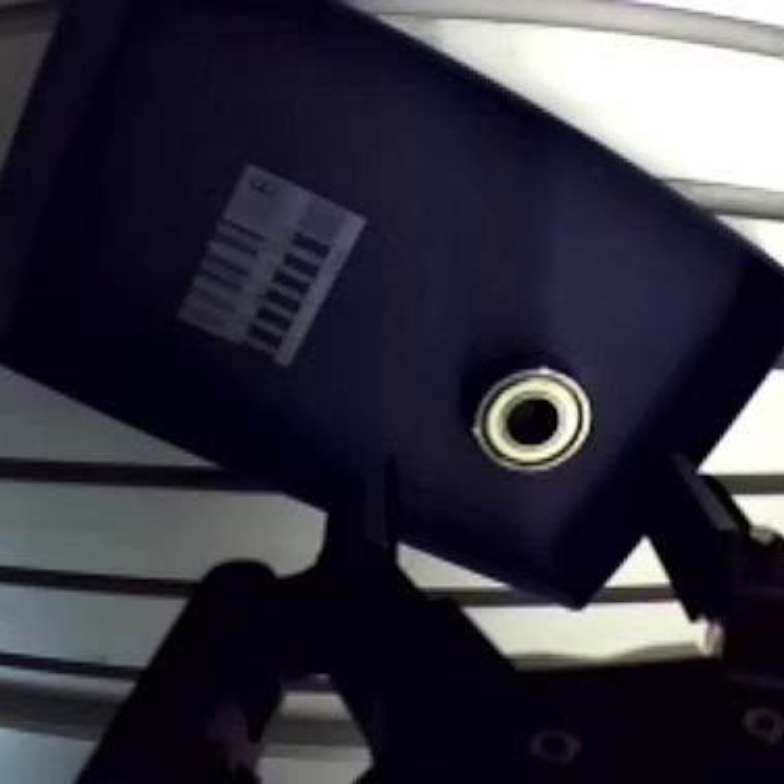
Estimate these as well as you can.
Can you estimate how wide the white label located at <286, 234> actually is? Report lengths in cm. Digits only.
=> 3.6
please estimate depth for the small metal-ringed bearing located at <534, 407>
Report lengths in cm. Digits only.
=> 23.8
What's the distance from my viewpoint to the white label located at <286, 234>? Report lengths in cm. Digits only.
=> 21.6
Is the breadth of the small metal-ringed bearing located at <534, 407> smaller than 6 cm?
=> yep
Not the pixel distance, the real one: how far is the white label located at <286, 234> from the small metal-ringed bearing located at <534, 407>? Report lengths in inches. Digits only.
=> 3.5
